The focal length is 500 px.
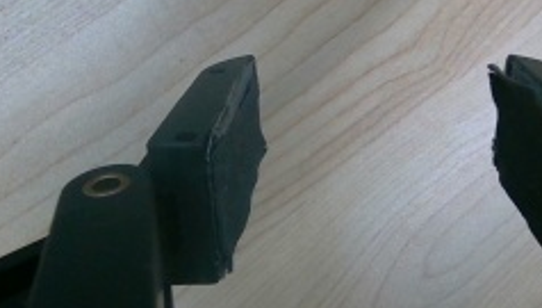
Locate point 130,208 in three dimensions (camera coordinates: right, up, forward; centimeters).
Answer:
(-1.9, -0.7, 7.4)

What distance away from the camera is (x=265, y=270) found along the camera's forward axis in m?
0.164

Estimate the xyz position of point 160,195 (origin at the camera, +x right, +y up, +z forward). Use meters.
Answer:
(-0.017, -0.006, 0.082)

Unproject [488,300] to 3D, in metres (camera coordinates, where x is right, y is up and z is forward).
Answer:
(0.074, -0.050, 0.164)

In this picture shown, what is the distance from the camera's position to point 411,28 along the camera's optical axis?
162 millimetres

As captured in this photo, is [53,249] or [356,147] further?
[356,147]

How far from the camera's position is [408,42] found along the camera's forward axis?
162 millimetres

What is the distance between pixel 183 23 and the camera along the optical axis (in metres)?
0.162

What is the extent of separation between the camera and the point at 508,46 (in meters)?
0.162

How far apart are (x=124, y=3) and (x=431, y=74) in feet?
0.339

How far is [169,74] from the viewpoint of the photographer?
162 mm

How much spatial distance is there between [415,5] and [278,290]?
10.5 cm

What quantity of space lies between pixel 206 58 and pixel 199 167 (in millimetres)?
90

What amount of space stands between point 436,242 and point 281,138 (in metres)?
0.063

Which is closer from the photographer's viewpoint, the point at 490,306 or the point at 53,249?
the point at 53,249

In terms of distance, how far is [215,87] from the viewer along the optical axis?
0.313ft

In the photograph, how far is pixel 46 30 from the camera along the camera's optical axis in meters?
0.162

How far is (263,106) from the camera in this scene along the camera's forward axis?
162 mm

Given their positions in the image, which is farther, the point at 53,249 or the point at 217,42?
the point at 217,42

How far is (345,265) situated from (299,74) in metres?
0.064
